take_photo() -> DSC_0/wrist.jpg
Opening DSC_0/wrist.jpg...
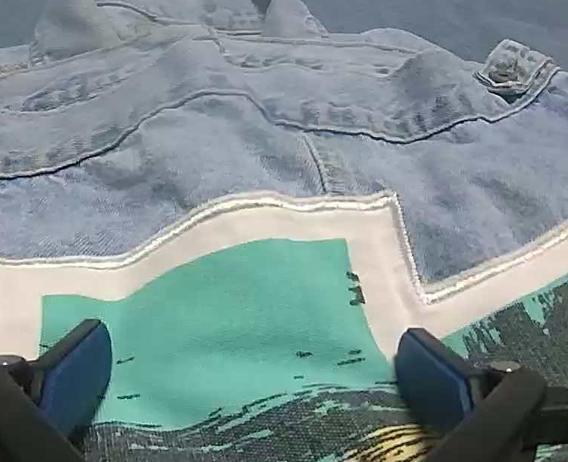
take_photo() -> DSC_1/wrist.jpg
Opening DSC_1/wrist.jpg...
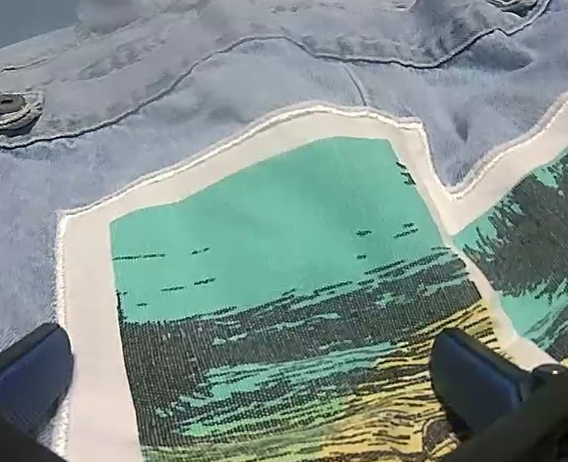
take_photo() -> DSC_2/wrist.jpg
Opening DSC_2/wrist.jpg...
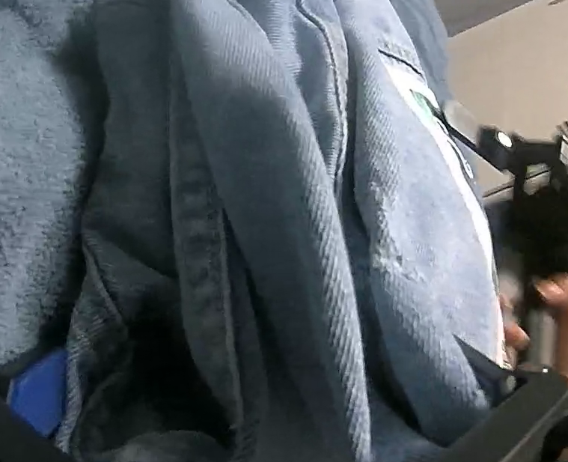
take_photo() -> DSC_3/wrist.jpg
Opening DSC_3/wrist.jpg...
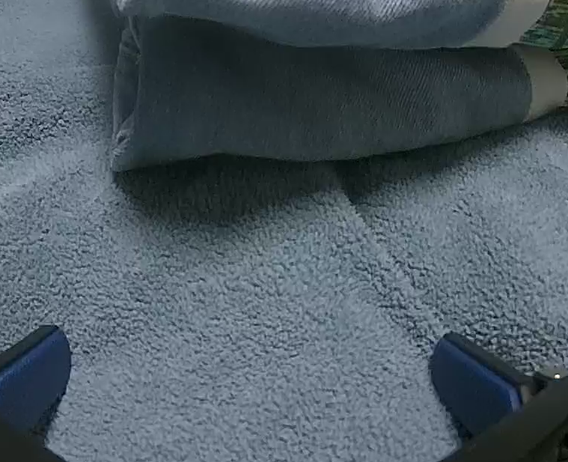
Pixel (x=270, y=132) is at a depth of 155 millimeters.
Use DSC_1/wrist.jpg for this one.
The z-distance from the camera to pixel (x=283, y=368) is 140 millimeters.
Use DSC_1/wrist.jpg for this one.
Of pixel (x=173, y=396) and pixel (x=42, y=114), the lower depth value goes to pixel (x=173, y=396).
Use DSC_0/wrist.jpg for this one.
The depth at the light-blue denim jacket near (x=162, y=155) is 219 millimeters.
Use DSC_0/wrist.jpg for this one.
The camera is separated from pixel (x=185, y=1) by 367 millimeters.
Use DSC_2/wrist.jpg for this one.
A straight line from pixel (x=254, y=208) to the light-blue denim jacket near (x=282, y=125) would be 21 millimeters long.
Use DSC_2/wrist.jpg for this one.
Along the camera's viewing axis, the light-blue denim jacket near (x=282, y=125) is 129 millimeters out.
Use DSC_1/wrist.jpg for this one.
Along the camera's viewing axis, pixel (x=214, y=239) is 175 millimeters out.
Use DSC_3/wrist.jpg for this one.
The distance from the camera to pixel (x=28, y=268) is 143 millimeters.
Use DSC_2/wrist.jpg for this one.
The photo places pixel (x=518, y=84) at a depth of 2887 millimeters.
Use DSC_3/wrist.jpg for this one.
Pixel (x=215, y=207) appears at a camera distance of 160 millimeters.
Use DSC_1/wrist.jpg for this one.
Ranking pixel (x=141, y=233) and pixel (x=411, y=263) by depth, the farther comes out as pixel (x=141, y=233).
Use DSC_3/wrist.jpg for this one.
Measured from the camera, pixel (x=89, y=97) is 182 millimeters away.
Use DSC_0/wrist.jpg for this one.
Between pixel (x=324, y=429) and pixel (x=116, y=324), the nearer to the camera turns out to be pixel (x=324, y=429).
